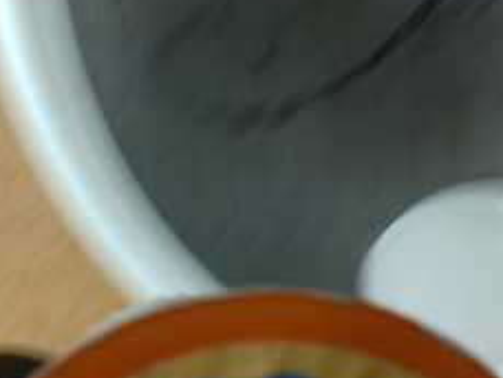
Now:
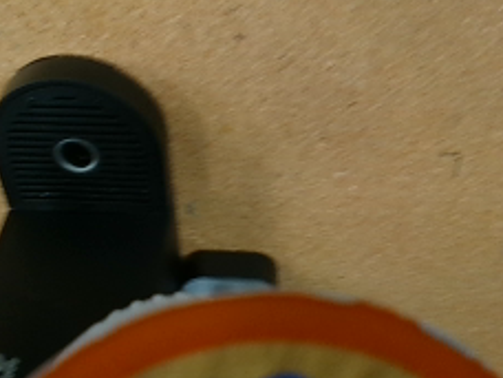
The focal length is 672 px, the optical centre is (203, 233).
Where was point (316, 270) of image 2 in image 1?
out of view
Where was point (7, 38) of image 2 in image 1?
out of view
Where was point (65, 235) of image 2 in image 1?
out of view
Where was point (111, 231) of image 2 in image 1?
out of view
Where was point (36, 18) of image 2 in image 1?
out of view
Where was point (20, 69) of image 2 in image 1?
out of view
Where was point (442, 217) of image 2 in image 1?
out of view
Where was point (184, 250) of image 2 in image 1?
out of view
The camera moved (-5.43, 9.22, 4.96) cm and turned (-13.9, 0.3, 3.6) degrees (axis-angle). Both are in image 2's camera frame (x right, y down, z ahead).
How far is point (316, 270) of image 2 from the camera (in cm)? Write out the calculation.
Same point in image 1: out of view, so can't triangulate
Depth ≈ 55.4 cm
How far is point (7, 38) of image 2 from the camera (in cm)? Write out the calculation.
Same point in image 1: out of view, so can't triangulate
Depth ≈ 42.9 cm
